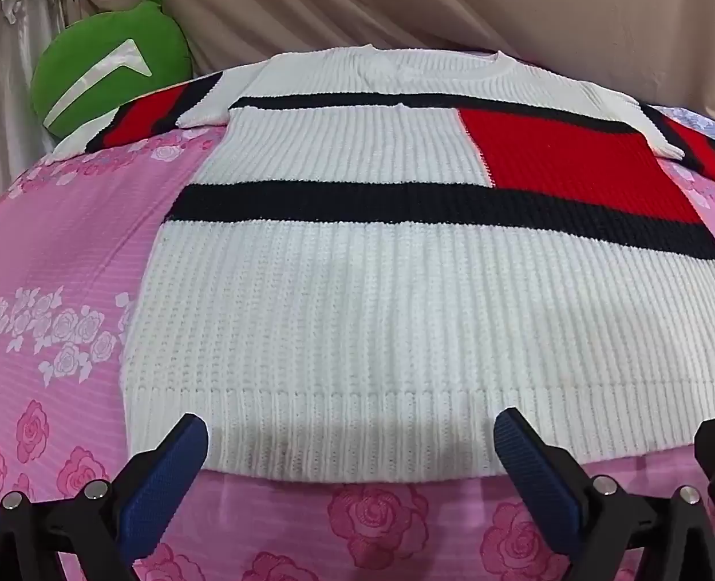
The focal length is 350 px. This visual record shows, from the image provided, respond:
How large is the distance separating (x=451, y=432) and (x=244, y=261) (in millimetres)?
127

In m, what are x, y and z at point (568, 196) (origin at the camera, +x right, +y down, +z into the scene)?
(0.144, -0.067, 0.206)

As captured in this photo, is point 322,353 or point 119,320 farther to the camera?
point 119,320

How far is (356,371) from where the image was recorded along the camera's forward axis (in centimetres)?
13.6

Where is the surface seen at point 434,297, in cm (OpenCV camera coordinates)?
(3.5, 0.3, 15.6)

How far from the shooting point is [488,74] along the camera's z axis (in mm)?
360

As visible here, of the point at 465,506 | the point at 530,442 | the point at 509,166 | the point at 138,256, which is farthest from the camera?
the point at 509,166

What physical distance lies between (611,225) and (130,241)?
0.319m

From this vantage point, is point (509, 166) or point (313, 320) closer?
point (313, 320)

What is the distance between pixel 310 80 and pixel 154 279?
11.75 inches

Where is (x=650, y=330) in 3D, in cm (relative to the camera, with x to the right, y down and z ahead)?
(15.2, 1.7, 13.6)

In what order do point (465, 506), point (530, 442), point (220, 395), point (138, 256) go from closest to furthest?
point (530, 442) → point (465, 506) → point (220, 395) → point (138, 256)

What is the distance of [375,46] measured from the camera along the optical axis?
48.5 centimetres

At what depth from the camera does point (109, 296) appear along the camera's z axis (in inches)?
6.93

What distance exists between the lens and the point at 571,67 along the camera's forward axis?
419 millimetres

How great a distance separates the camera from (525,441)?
0.087 meters

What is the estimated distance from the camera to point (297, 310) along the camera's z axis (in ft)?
0.509

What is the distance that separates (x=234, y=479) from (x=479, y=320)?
0.394 ft

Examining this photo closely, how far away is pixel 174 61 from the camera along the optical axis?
0.498 meters

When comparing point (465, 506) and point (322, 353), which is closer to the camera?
point (465, 506)

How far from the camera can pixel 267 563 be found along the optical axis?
0.095 m

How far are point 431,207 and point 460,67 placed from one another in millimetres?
303

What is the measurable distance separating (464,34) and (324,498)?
0.611m
